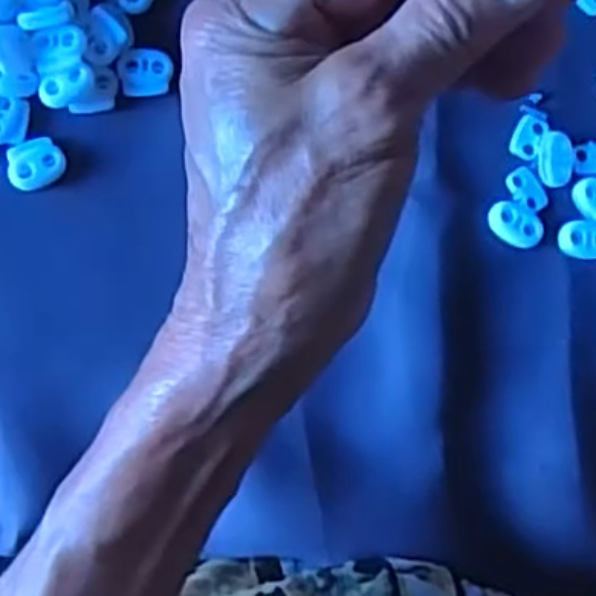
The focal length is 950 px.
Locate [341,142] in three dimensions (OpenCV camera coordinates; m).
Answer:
(0.009, -0.033, 0.200)

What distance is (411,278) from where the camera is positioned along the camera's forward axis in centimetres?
37.5

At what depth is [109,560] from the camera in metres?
0.237

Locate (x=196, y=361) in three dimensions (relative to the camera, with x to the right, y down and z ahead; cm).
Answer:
(-2.3, 1.4, 21.7)

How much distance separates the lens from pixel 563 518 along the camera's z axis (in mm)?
377

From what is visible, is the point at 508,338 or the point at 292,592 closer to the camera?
the point at 292,592

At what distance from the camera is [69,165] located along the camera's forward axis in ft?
1.187

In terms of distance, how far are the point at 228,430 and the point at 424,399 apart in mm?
158

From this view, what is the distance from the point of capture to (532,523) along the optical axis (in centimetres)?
37.6

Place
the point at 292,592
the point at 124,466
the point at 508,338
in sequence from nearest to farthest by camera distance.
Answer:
the point at 124,466 < the point at 292,592 < the point at 508,338

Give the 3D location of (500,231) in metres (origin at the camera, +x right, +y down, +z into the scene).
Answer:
(0.080, -0.027, 0.385)

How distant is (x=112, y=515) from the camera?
9.11 inches

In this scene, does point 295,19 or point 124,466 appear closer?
point 295,19

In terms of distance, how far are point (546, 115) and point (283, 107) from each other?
0.222 metres

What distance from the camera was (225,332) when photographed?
8.42 inches

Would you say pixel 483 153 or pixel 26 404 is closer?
pixel 26 404

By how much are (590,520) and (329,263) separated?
0.221 metres

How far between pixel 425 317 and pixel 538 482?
0.075 m

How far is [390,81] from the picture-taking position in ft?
0.655

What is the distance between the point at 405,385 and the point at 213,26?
0.199m

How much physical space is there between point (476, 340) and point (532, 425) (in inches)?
1.53

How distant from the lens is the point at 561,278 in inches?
15.27

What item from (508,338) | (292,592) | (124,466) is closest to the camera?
(124,466)
